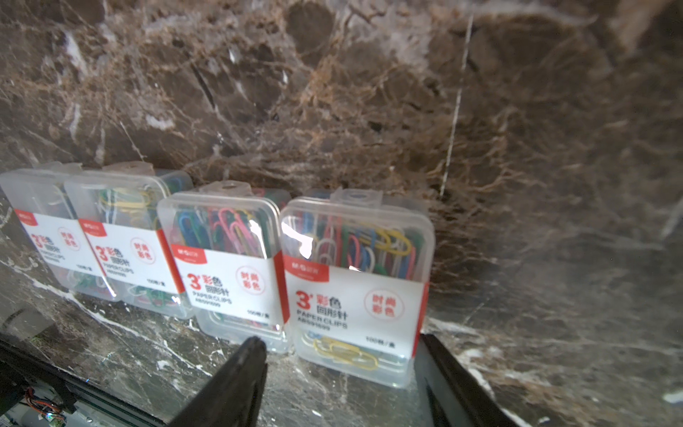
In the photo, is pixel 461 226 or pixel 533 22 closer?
pixel 533 22

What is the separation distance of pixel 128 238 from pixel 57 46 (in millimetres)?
88

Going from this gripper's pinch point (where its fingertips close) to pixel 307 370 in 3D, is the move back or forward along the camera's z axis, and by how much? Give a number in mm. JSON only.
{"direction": "forward", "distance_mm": 57}

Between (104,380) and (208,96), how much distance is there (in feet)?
1.193

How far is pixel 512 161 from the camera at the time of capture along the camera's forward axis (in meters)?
0.076

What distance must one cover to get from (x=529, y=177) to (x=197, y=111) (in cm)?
12.7

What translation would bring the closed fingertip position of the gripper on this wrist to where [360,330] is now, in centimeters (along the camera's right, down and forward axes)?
(0.7, -1.0, -0.7)

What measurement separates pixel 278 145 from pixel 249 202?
24mm

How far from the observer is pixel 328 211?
8.1cm

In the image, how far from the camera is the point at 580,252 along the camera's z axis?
0.265 feet

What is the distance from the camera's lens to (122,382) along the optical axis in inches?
10.32

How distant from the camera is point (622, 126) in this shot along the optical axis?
6.5 centimetres

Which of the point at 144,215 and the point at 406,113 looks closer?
the point at 406,113

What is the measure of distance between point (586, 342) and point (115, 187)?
0.660 feet

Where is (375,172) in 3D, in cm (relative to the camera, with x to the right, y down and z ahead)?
(1.3, -1.4, 9.0)

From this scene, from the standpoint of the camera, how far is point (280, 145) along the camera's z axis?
97 mm

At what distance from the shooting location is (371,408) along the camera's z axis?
15.0 cm

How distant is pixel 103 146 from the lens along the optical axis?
126 mm

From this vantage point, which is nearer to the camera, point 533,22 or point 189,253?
point 533,22

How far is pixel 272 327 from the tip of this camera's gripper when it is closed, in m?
0.032

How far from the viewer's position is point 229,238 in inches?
3.68

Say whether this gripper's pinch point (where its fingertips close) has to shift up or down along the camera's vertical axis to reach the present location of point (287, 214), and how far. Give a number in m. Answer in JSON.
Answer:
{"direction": "up", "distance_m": 0.050}

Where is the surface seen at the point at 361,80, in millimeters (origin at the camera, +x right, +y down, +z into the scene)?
(7, -41, 79)

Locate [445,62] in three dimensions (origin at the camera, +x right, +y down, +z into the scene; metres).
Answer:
(0.031, -0.042, 0.071)

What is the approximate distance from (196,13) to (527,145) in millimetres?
120
